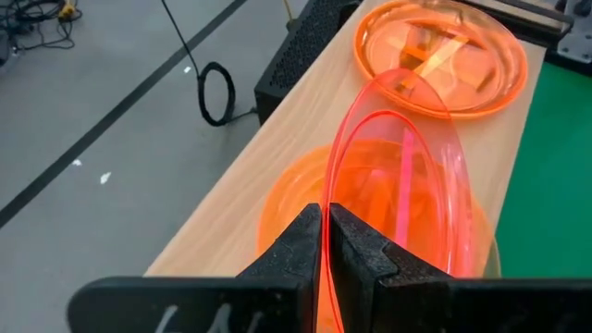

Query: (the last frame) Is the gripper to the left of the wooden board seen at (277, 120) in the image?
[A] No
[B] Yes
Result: A
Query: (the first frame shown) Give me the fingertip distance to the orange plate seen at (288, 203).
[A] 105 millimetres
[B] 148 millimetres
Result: A
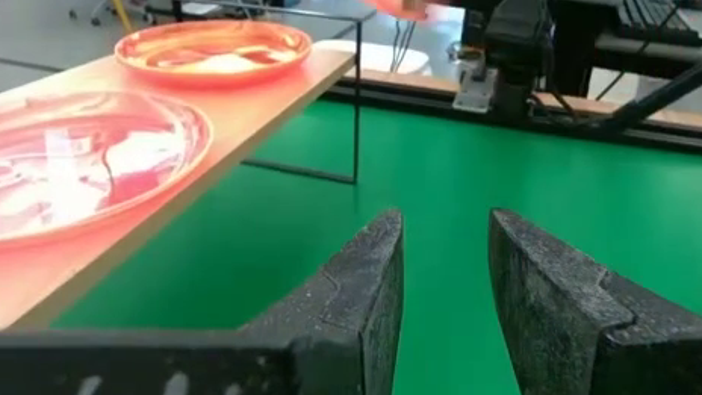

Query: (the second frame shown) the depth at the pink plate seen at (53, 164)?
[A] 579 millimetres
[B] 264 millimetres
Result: B
